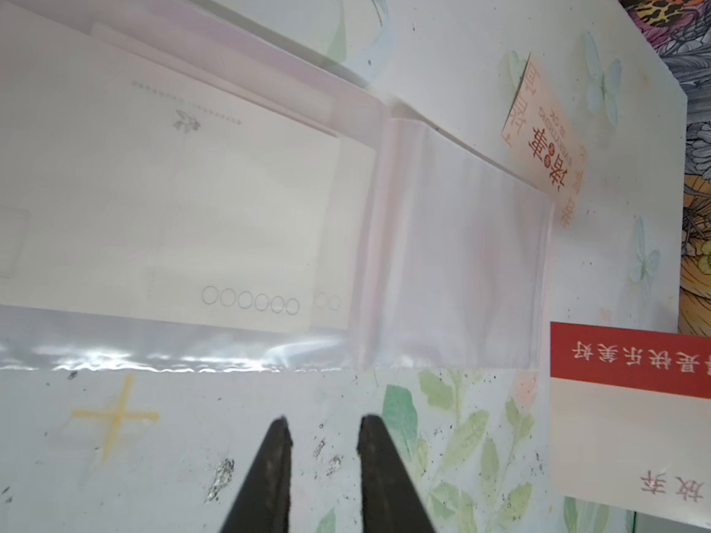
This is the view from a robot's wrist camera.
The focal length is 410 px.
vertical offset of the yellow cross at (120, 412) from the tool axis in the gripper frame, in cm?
5.8 centimetres down.
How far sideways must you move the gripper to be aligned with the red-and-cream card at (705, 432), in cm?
19.9 centimetres to the right.
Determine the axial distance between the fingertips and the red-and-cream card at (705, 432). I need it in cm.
About 8.3 centimetres.
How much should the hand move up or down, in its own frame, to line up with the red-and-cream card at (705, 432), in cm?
10.9 centimetres down.
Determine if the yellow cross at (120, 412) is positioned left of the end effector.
Yes.
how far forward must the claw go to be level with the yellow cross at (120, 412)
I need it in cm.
About 5.4 centimetres.
